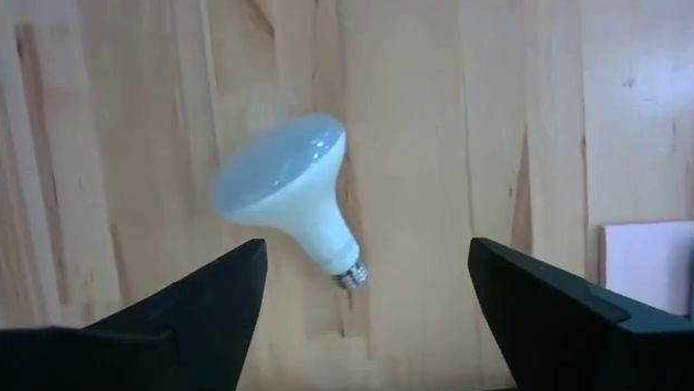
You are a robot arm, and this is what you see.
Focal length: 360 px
### Work out how far the bulb near [288, 201] is from the camera's viewpoint. Report lengths in millimetres. Digits only.
206

### Quick one: depth of the spot at [330, 304]? Report lengths in millimetres. Digits only.
281

### What's the depth to the pink note near [648, 265]? Report lengths in millimetres. Digits only.
282

### From the camera, how far is the spot at [40, 231]? Report lengths in millimetres. Digits only.
269

### Based on this photo, what's the distance between the bulb near [288, 201] and the pink note near [648, 265]? Report lengths in millimetres. Digits only.
288

### How far back from the lens is the spot at [106, 150]? Report lengths in millimetres. Digits only.
267

